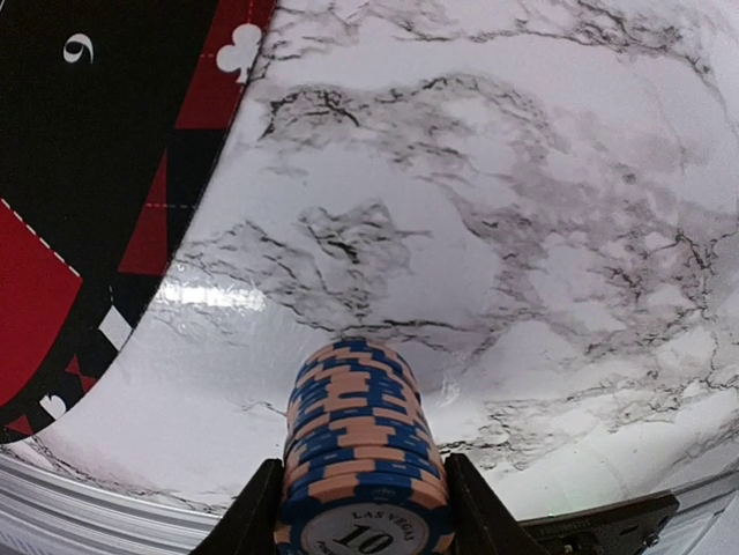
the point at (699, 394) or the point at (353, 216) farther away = point at (699, 394)
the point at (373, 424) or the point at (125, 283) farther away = point at (125, 283)
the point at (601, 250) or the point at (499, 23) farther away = point at (601, 250)
